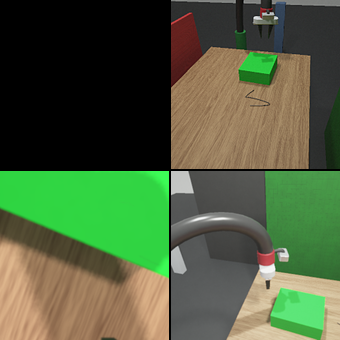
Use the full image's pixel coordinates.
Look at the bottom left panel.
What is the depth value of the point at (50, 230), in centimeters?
27.7 cm.

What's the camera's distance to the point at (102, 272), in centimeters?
28.9 cm.

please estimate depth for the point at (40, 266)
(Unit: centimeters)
28.1 cm.

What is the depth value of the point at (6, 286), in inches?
11.0 in.

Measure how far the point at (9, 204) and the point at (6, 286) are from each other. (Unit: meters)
0.095 m.

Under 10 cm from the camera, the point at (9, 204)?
No.

